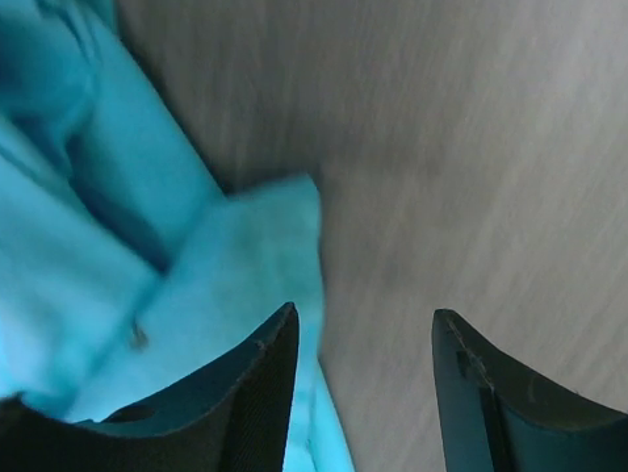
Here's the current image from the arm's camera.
- the turquoise cloth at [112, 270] lateral offset from jaws: Left by 3 inches
